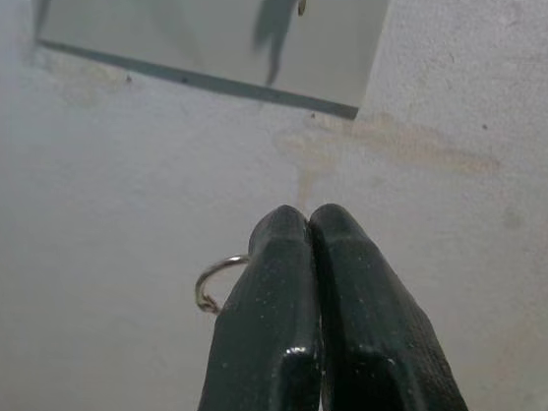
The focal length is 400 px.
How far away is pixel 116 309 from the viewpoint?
0.47 meters

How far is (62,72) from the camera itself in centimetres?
36.9

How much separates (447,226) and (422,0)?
0.19 m

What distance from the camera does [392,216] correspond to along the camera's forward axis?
36.3 centimetres

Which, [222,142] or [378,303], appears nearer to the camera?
[378,303]

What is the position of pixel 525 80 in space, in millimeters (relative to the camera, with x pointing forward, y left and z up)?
(302, -190, 95)

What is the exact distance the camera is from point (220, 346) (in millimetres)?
60

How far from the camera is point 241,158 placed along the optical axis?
1.204 ft

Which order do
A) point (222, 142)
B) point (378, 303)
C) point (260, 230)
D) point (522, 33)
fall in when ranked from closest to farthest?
point (378, 303) < point (260, 230) < point (522, 33) < point (222, 142)

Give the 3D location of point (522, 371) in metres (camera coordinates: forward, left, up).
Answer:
(0.402, -0.248, -0.165)

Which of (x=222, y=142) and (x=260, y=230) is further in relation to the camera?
(x=222, y=142)

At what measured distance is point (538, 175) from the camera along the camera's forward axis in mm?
327

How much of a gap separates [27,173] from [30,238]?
8.2 cm

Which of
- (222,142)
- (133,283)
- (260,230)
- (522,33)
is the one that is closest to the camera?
(260,230)

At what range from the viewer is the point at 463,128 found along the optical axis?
32.3 cm

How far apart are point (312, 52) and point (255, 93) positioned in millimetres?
58

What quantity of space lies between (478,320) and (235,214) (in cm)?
25.6

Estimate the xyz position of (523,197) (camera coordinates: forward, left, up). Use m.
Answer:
(0.336, -0.209, 0.007)

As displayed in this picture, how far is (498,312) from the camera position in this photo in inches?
15.03

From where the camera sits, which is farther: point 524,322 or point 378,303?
point 524,322

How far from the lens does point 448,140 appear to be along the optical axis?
329mm

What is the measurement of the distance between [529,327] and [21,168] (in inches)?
21.09

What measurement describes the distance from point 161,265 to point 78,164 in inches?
5.32
